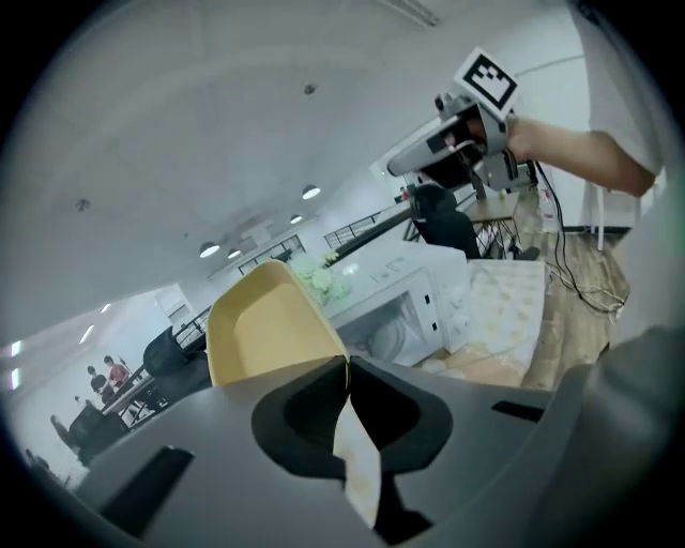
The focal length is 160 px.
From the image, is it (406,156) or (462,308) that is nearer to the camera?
(406,156)

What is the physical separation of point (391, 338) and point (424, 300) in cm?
18.1

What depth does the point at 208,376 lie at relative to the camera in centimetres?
42.6

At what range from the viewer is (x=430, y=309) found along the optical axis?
33.0cm

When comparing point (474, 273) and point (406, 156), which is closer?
point (406, 156)

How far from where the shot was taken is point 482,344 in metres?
0.317

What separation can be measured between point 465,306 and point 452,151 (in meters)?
0.327

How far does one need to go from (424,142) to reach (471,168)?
0.240ft

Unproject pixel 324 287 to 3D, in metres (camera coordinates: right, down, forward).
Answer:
(-0.034, 0.022, 0.297)

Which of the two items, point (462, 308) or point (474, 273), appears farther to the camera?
point (474, 273)

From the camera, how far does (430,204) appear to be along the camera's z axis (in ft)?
2.114

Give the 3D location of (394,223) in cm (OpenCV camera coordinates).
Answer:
(36.3, -37.1, 108.7)

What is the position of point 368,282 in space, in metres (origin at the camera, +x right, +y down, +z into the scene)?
(0.052, 0.014, 0.325)

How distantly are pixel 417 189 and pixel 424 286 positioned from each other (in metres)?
0.588

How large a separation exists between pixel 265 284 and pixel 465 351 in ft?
1.525

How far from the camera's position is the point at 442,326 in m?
0.337

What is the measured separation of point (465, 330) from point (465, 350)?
0.182ft

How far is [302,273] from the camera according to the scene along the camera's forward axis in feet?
0.969

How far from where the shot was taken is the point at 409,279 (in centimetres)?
29.7

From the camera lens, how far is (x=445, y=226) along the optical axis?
0.640 m

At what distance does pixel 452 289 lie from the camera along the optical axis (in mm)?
309

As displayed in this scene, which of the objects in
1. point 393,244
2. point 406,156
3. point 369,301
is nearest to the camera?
point 406,156

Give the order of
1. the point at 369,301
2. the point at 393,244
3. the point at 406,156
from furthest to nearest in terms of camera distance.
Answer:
1. the point at 393,244
2. the point at 369,301
3. the point at 406,156
